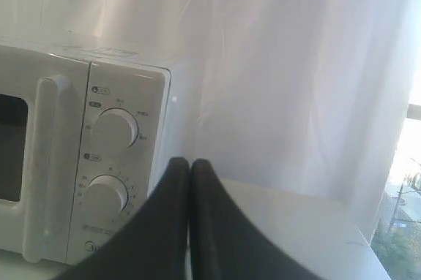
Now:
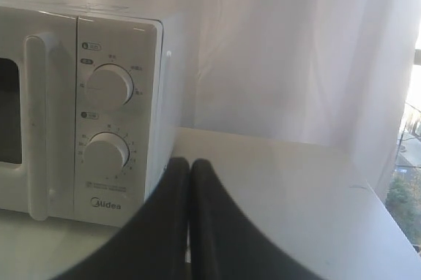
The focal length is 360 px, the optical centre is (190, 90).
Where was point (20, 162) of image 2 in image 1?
[18, 200]
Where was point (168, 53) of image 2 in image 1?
[174, 99]
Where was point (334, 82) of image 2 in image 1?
[333, 135]
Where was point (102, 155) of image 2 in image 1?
[101, 198]
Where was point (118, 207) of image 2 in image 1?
hidden
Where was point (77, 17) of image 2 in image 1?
[90, 62]
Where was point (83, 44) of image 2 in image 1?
[93, 88]
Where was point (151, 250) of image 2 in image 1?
on the gripper
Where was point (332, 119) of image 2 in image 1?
[331, 172]
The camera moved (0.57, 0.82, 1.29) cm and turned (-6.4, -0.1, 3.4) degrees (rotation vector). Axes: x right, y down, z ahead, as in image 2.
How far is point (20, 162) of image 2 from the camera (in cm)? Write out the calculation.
In image 1: (18, 200)
Lens distortion: small
Corrected for the turn = (18, 200) rotated by (6.4, 0.1, -3.4) degrees = (29, 167)
Disparity in x = 29 − 20 = 9 px, too small to triangulate
Depth by eye ≈ 43.9 cm
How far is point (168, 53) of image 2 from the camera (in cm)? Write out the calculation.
In image 1: (174, 99)
Lens distortion: small
Corrected for the turn = (174, 99) rotated by (6.4, 0.1, -3.4) degrees = (174, 60)
Disparity in y = 60 − 53 = 7 px, too small to triangulate
Depth by eye ≈ 43.4 cm
